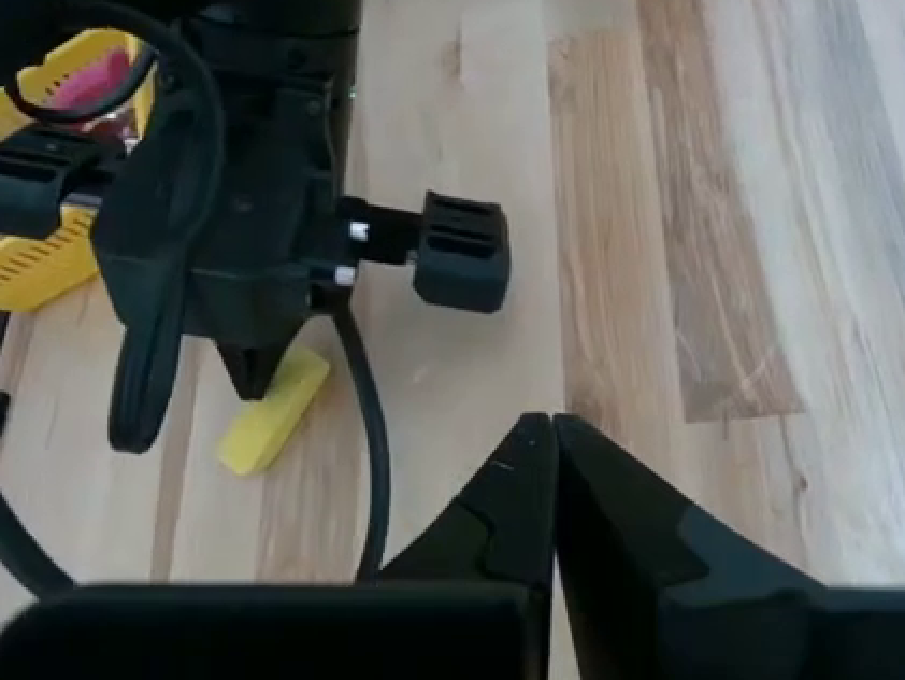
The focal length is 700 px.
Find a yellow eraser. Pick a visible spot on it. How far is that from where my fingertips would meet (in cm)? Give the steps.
Where the fingertips would meet: at (553, 443), depth ~ 10.9 cm
Yellow eraser: at (263, 427), depth ~ 29.8 cm
Ahead = object depth - fingertip depth = 29.8 - 10.9 = 18.9 cm
Right of the fingertips ~ -10.5 cm
Down from the fingertips ~ 2.5 cm
Straight-line distance = sqrt(ahead**2 + right**2 + down**2) = sqrt(18.9**2 + (-10.5)**2 + 2.5**2) = 21.8 cm
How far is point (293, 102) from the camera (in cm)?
20.3
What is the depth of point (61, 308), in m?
0.38
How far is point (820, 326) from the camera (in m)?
0.25
